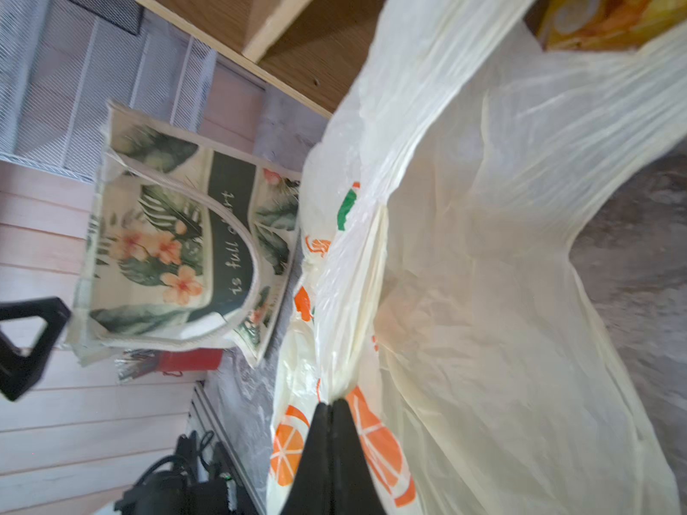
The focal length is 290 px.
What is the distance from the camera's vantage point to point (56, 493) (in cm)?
54.9

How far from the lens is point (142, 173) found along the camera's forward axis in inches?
11.18

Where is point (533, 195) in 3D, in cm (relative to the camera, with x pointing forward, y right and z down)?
(18.6, 11.8, -3.6)

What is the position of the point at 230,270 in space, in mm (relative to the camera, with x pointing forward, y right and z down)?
(344, -139, 15)

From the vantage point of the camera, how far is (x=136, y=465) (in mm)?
633

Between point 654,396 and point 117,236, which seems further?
point 117,236

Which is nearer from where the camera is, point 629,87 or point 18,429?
point 629,87

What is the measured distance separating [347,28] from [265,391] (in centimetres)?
45.0

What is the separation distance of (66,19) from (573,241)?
709 mm

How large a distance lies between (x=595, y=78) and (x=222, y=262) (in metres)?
0.348

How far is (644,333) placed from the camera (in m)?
0.159

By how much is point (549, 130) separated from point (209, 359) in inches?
24.92

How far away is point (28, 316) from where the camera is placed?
0.164 m

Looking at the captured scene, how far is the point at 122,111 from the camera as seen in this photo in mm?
289

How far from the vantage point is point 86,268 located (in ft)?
0.820

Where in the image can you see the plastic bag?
[471,267]

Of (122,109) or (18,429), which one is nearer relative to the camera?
(122,109)

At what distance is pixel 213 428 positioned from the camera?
0.565 meters
